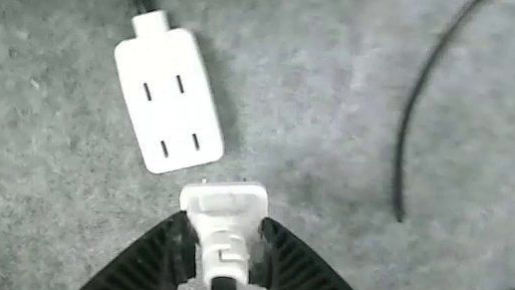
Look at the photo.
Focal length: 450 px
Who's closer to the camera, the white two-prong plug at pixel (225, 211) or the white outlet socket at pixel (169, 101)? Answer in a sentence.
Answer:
Of the white two-prong plug at pixel (225, 211) and the white outlet socket at pixel (169, 101), the one in front from the camera's view is the white two-prong plug.
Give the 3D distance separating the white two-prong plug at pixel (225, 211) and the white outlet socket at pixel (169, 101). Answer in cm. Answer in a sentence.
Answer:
The real-world distance between the white two-prong plug at pixel (225, 211) and the white outlet socket at pixel (169, 101) is approximately 5.7 centimeters.
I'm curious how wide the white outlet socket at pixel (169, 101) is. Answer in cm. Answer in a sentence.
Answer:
From the image, the width of the white outlet socket at pixel (169, 101) is estimated at 3.2 centimeters.
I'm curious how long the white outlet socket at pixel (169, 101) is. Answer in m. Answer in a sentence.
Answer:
The longest visible dimension of the white outlet socket at pixel (169, 101) is 0.059 meters.
